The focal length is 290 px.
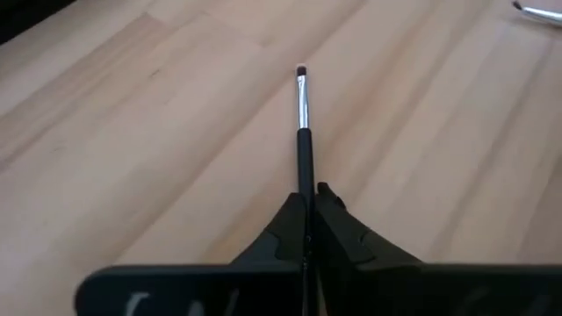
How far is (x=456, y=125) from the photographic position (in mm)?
93

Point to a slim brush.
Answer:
[303,132]

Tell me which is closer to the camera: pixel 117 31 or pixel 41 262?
pixel 41 262

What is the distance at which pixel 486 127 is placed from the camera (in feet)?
0.30

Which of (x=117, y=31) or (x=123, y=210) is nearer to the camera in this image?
(x=123, y=210)

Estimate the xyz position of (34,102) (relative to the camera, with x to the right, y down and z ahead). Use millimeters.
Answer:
(-82, -19, 93)

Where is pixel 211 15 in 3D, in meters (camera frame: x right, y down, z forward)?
(-0.027, -0.055, 0.106)

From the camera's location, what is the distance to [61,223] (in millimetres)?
80

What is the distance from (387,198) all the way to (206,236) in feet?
0.18

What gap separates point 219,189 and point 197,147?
0.01 m

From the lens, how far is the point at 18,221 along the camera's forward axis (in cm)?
8.0

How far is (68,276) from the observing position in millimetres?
76

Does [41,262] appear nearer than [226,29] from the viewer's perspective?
Yes

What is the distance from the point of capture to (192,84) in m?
0.10

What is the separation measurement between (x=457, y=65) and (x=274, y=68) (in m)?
0.07

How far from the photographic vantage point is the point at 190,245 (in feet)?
0.26

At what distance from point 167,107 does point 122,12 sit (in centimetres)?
4.6

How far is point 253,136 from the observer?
0.296 ft
